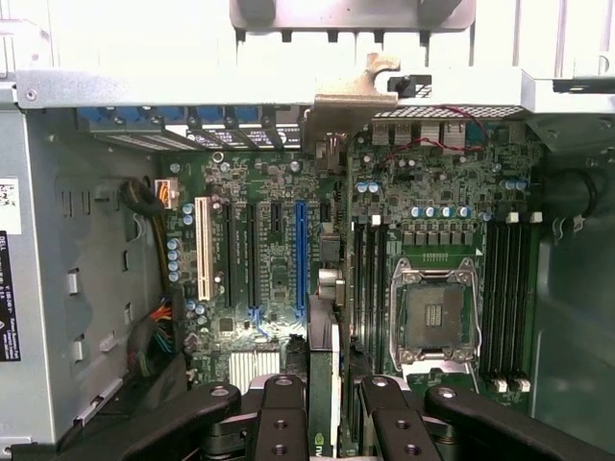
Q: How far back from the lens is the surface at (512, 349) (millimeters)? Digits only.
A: 334
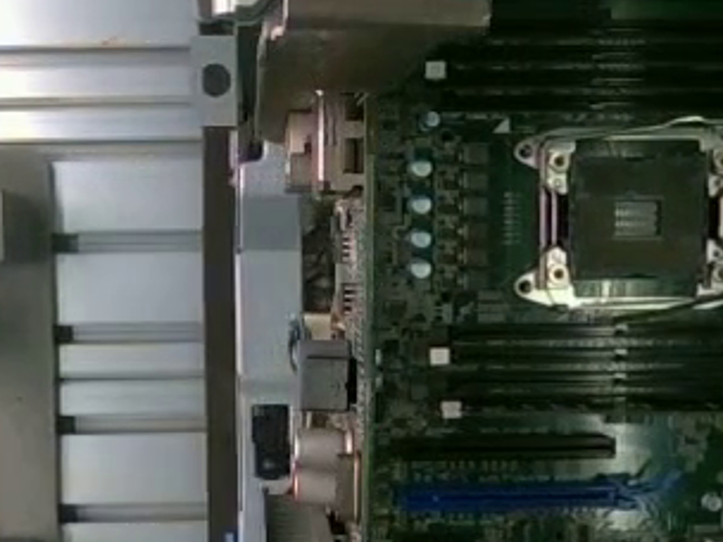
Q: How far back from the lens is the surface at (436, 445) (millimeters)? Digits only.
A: 394
